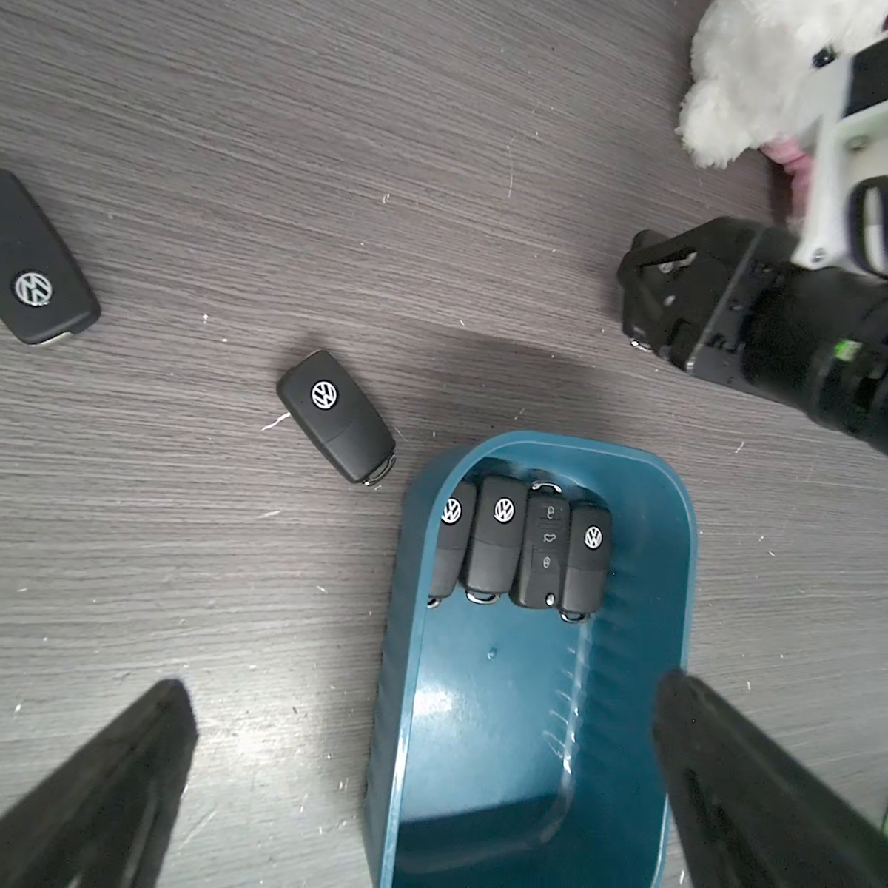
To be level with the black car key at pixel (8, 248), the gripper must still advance 14 cm.
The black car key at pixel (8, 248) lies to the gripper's left.
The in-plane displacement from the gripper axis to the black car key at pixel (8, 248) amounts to 16 cm to the left and 6 cm up.
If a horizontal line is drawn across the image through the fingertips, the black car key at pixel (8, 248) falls above it.
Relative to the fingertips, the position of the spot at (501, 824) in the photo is lower.
